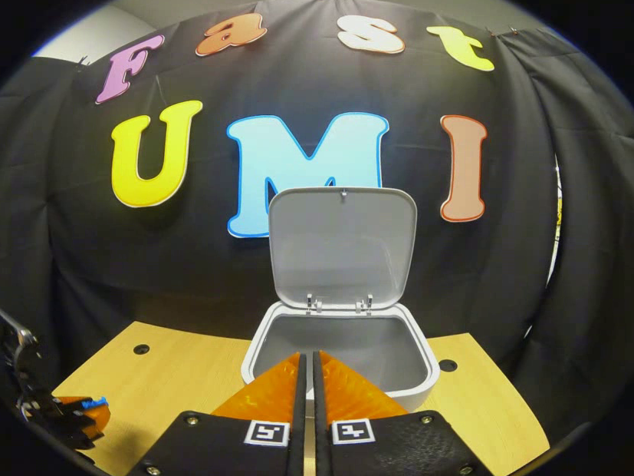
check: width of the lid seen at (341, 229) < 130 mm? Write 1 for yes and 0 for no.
0
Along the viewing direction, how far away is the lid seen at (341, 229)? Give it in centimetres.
About 30.4 cm
